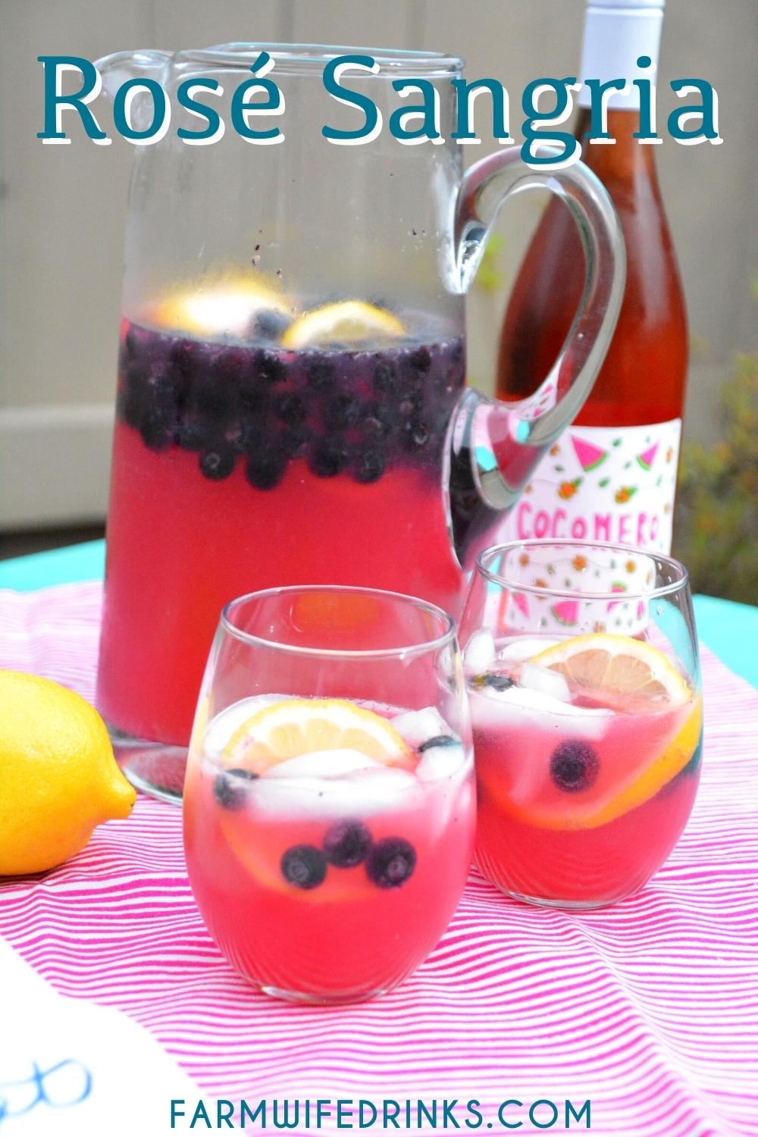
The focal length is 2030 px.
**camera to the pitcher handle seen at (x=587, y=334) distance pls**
0.762m

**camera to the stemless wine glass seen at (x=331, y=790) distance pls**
0.606m

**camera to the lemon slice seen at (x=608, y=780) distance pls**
0.677m

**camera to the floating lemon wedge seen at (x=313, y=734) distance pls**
0.619m

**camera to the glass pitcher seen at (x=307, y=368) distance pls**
0.720m

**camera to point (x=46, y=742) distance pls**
0.699m

